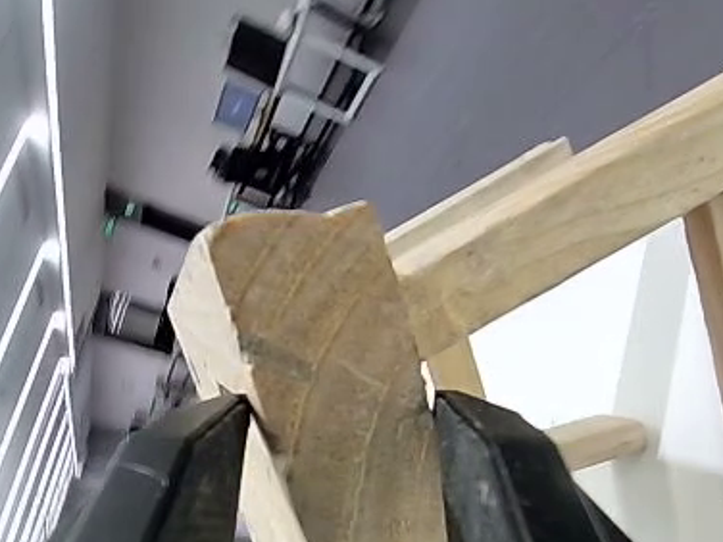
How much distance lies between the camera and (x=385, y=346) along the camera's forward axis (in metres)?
0.101

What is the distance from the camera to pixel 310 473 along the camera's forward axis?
0.098 metres

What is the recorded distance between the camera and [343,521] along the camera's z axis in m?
0.094

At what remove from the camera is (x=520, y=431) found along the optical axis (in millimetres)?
88

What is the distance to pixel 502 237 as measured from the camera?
13.1 centimetres

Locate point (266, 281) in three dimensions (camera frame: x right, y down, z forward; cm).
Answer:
(-1.6, 0.2, 9.7)

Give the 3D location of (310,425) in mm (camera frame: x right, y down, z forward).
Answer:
(-9, 27, 100)

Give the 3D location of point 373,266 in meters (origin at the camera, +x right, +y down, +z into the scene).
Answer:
(0.002, -0.001, 0.101)

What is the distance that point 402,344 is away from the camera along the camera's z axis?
0.102 m

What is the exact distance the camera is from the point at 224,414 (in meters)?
0.087

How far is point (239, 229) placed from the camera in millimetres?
108

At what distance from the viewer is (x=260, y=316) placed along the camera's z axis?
3.87 inches
